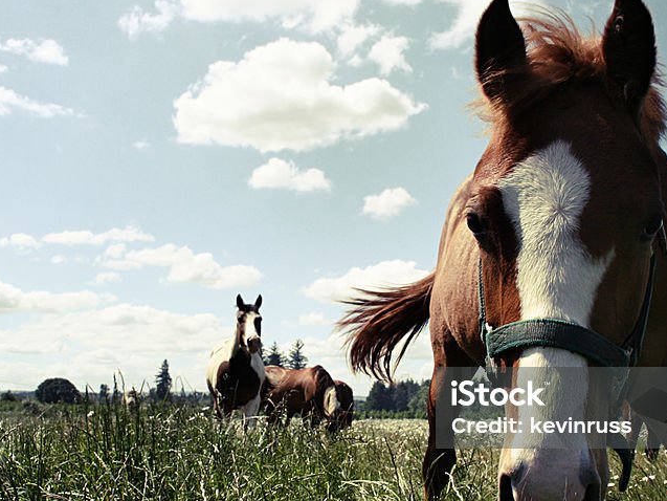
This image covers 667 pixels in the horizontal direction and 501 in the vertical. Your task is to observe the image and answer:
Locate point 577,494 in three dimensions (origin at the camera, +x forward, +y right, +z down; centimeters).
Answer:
(158, 61, 61)

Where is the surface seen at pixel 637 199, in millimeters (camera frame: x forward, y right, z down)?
(2017, 936, -154)

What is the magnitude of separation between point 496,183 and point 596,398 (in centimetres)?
72

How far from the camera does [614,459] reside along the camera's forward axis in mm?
6394

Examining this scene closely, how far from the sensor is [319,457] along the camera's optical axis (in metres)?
4.68

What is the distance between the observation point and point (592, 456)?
170 centimetres

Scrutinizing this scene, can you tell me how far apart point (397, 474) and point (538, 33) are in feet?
7.82

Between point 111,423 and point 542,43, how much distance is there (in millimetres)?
3489

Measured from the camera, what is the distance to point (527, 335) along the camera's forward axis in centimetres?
181

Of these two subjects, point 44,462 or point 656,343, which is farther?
point 44,462

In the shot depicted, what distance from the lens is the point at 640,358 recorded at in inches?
105

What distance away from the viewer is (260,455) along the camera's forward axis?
15.1 ft

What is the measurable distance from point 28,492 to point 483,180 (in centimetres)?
222

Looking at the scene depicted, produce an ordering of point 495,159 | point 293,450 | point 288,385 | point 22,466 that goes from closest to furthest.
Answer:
point 495,159
point 22,466
point 293,450
point 288,385

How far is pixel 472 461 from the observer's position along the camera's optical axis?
163 inches

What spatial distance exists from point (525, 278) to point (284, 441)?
371 centimetres

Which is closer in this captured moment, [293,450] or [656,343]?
[656,343]

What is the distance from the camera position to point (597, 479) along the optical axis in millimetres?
1617

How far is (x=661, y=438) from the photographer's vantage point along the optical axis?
9.20ft

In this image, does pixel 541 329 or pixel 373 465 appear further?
pixel 373 465

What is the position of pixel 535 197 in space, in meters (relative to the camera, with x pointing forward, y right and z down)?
(1.98, 0.61, -0.16)

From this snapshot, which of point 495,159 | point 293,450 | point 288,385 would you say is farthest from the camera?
point 288,385

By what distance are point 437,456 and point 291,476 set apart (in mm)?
915
